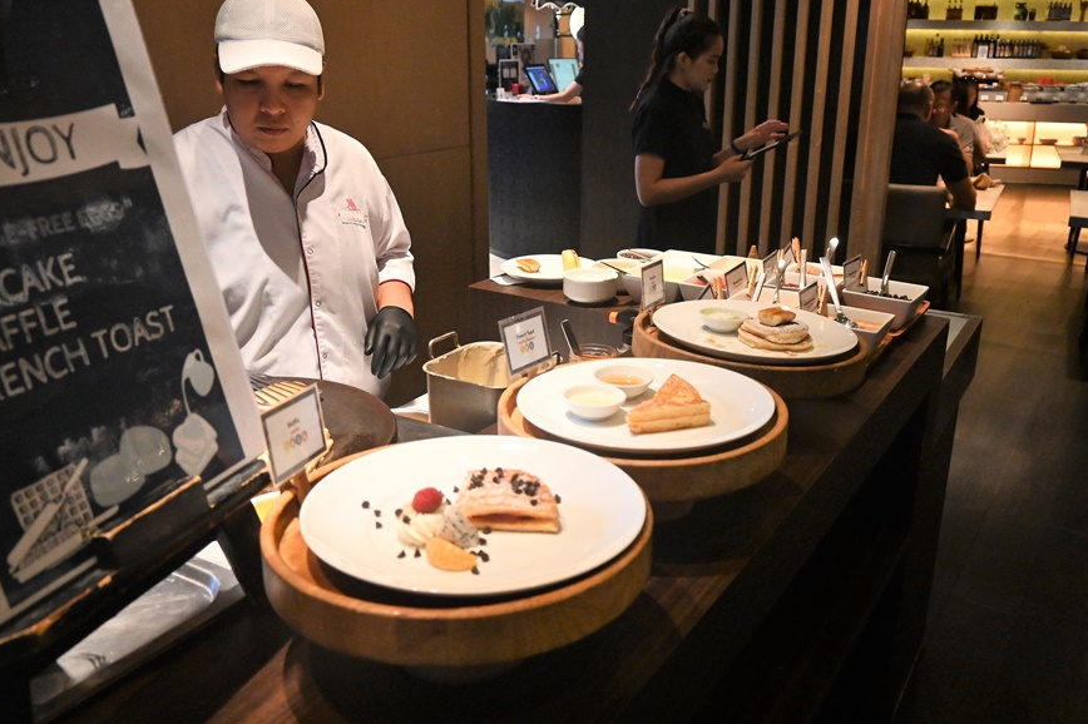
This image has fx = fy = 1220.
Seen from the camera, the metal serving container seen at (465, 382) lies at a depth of one hundred forty-eight centimetres.
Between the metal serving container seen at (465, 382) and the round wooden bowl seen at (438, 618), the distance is sixty centimetres.
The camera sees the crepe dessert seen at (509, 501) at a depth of one hundred five centimetres.
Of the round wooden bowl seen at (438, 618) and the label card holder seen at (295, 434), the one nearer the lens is the round wooden bowl.
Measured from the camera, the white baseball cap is one hundred eighty-three centimetres away.
